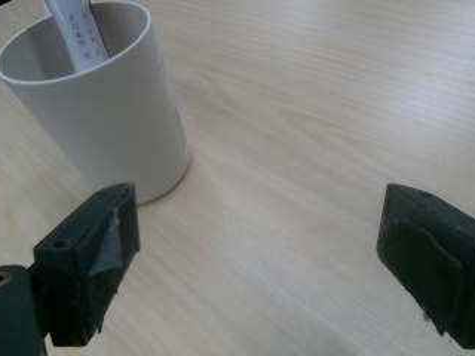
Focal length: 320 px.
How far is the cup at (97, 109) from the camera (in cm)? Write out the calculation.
Physical size ≈ 6.5 cm
Edge pixels: (43, 128), (168, 86)
Size in the image = √((168 - 43)² + (128 - 86)²) = 132 px
Depth = focal length × physical size / size in the image = 320 × 6.5 / 132 = 15.8 cm
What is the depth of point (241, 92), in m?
0.268
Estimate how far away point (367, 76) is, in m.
0.257
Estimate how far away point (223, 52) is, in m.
0.313
